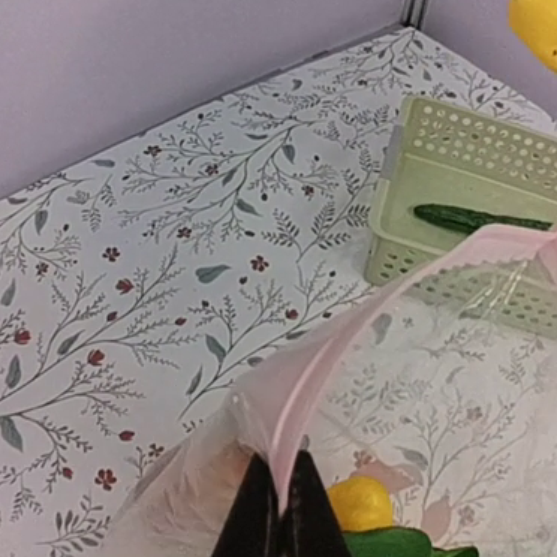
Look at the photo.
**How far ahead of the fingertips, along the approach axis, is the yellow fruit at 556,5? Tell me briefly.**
21.0 centimeters forward.

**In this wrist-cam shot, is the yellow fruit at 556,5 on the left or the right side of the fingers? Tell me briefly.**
I'd say right.

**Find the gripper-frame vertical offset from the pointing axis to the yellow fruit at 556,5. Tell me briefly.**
Move the gripper 8.8 centimeters up.

